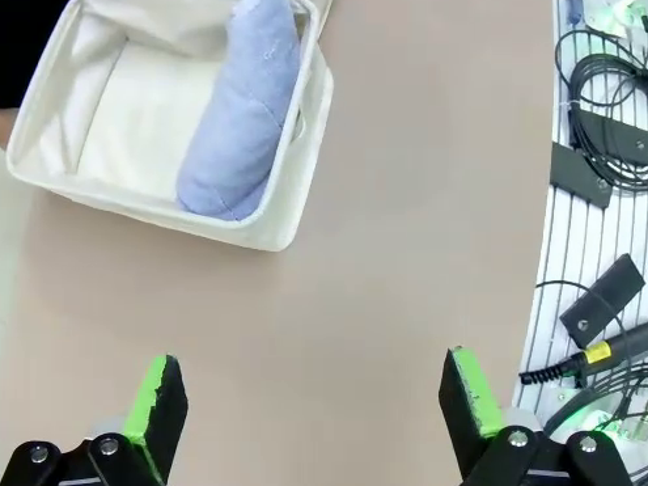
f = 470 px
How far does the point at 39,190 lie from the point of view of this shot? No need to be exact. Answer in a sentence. Looking through the camera, the point at 39,190 is about 51 cm away.
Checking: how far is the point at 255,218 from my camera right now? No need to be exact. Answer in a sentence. The z-distance from the camera to the point at 255,218 is 35 cm.
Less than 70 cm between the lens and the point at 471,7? Yes
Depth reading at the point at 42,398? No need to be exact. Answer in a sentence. Along the camera's viewing axis, the point at 42,398 is 48 cm out.
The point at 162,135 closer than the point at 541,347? Yes
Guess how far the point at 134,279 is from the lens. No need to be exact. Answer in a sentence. The depth at the point at 134,279 is 49 cm.
